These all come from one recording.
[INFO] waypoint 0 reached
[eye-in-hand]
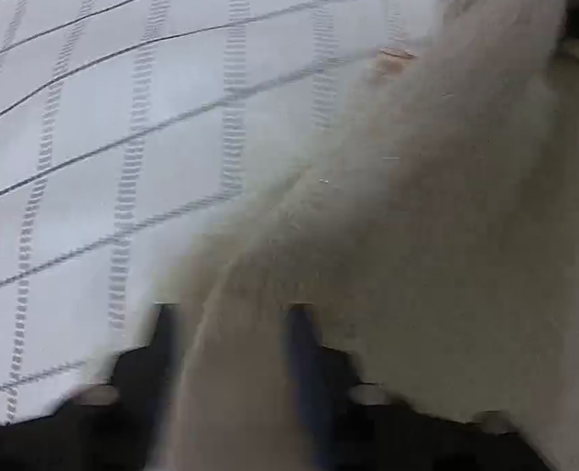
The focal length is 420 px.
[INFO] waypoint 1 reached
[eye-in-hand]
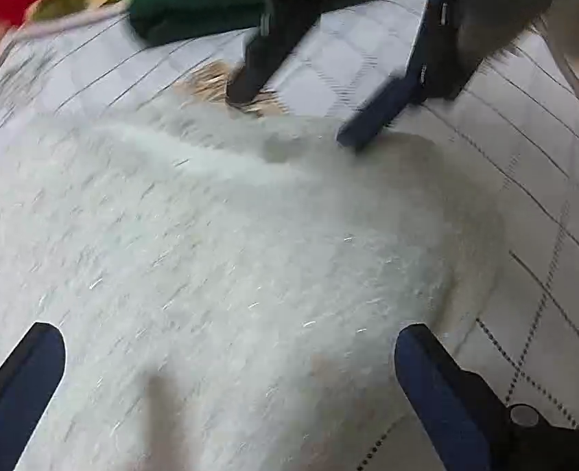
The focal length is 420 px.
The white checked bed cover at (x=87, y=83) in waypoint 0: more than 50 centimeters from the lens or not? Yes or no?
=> no
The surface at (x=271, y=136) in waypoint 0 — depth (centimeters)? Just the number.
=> 23.2
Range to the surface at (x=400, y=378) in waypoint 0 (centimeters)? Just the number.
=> 20.8
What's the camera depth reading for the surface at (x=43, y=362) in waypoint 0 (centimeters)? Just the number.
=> 19.5
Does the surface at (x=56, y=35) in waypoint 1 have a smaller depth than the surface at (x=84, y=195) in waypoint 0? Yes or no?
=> no
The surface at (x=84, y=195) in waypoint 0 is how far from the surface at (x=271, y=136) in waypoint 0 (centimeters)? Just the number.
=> 11.0
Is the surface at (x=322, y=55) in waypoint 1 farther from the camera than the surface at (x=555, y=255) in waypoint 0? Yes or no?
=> yes
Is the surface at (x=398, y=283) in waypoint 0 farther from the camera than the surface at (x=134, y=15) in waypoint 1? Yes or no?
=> no
